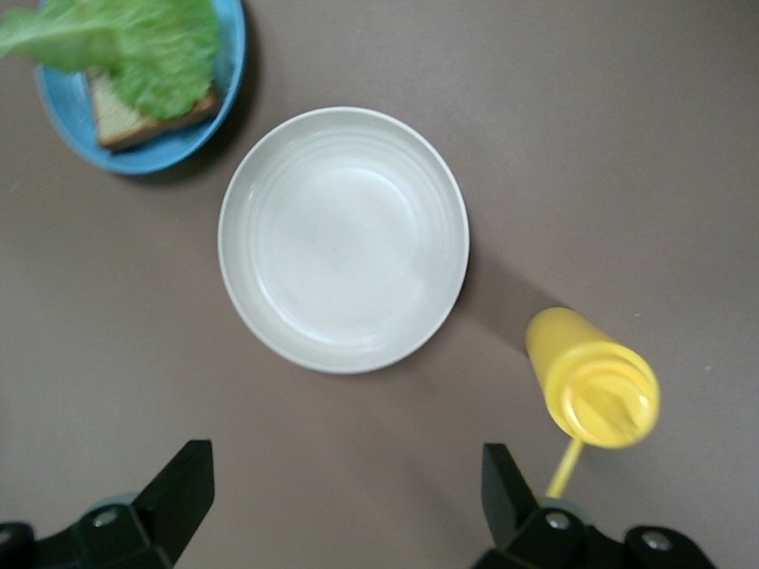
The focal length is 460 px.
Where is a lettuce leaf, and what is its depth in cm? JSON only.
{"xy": [157, 46], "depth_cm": 35.0}
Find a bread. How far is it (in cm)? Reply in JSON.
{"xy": [122, 125], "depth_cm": 38.0}
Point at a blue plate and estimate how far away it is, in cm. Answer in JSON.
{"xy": [64, 91], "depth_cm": 39.5}
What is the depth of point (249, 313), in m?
0.369
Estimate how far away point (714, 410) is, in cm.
31.7
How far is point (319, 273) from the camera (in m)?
0.369
